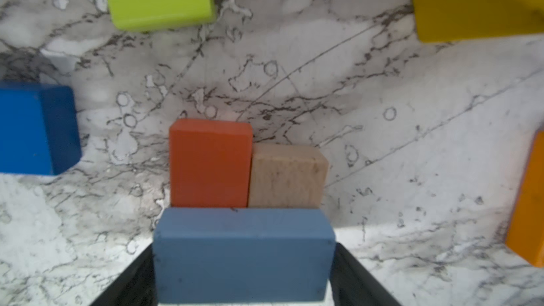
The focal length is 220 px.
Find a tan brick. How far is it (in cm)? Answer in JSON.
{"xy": [288, 176], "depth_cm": 8.3}
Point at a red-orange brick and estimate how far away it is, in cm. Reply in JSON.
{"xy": [210, 163], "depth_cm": 8.0}
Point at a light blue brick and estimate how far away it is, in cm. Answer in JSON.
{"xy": [243, 254], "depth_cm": 7.3}
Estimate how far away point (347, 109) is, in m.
0.09
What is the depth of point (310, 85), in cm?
8.9
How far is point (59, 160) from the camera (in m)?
0.08
